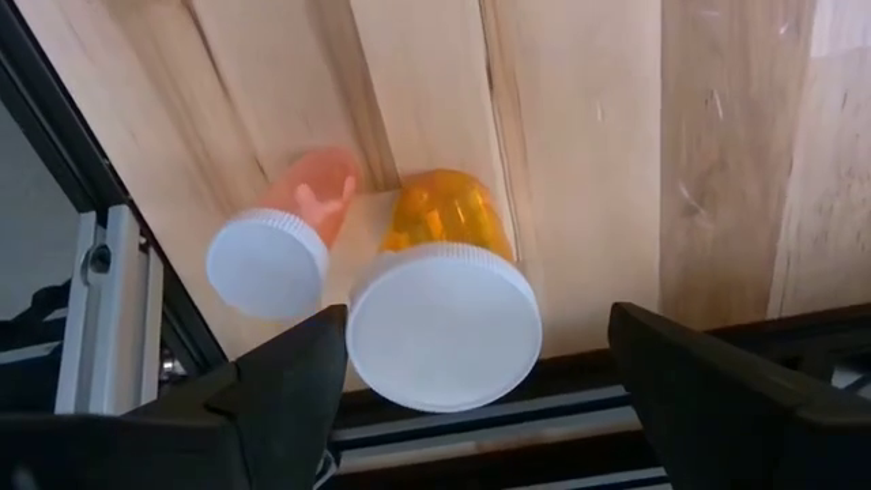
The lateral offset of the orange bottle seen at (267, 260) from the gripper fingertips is 49 mm to the left.
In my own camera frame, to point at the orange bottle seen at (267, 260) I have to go up.
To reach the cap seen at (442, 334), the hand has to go left.
